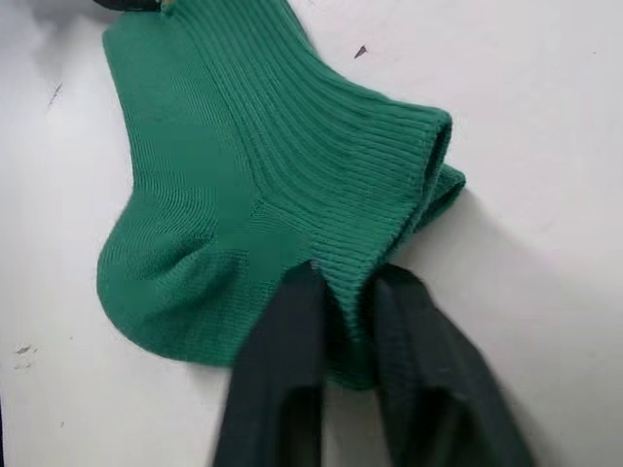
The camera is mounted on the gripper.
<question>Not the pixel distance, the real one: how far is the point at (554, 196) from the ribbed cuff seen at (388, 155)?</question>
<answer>Approximately 44 millimetres.</answer>
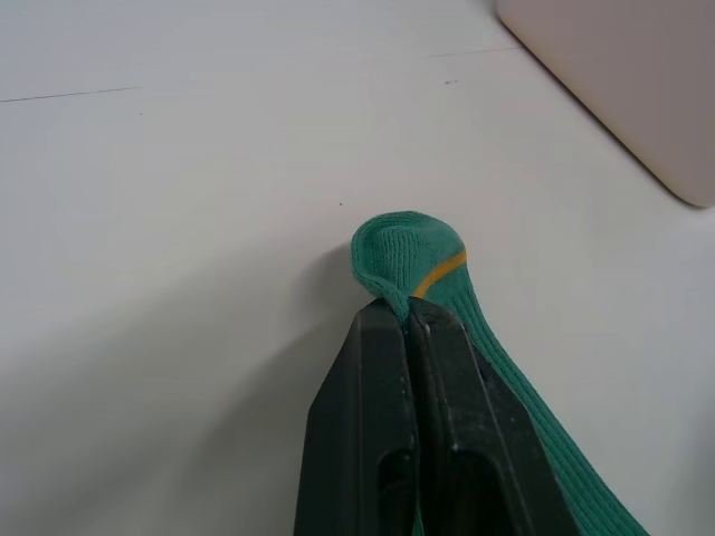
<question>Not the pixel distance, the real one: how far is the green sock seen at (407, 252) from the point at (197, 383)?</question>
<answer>Approximately 59 millimetres.</answer>
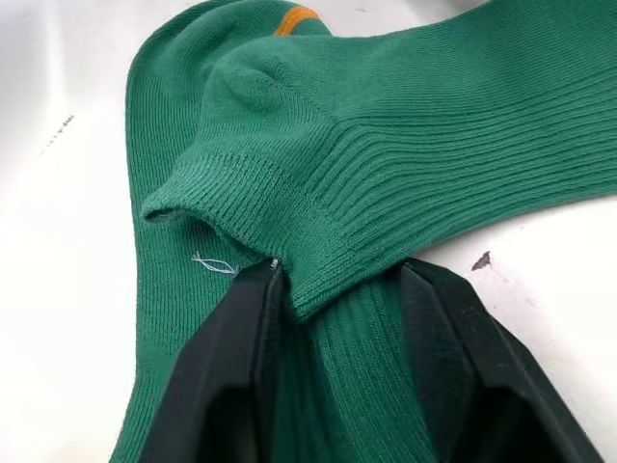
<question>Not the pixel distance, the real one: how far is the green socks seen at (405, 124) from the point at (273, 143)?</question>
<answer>Approximately 38 millimetres.</answer>
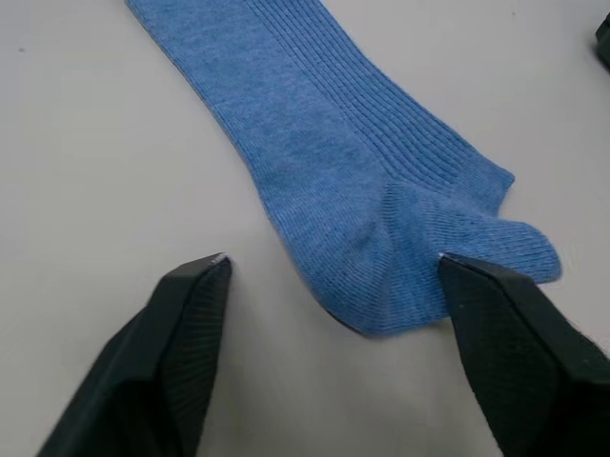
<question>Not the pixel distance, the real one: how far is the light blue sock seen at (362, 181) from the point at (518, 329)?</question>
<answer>Approximately 60 millimetres.</answer>
